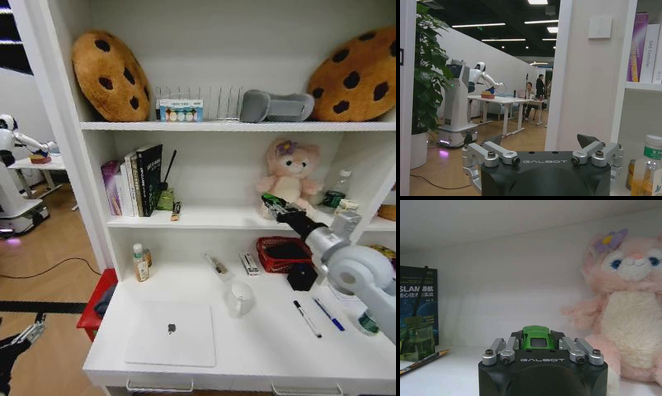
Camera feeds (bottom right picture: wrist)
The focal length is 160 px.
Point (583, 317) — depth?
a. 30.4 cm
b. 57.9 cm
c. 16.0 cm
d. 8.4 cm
a
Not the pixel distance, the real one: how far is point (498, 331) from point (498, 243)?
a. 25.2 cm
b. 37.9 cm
a
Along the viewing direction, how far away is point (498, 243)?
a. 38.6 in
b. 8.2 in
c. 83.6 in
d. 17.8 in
d
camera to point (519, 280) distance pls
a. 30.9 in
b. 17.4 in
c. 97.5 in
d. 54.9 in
b
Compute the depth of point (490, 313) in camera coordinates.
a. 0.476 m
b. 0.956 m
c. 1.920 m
a
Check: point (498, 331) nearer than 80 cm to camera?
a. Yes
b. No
a
